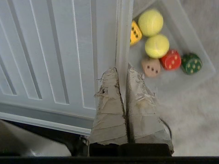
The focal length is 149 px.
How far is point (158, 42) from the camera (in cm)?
38.3
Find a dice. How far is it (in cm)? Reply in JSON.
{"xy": [171, 59], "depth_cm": 40.9}
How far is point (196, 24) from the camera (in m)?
0.420
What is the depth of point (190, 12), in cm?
40.6
